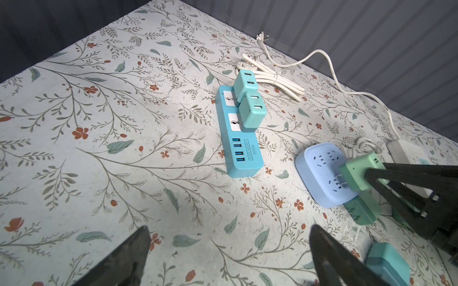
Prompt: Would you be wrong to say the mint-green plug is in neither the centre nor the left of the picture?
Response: No

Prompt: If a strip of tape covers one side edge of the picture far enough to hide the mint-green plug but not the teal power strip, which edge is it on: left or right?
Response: Right

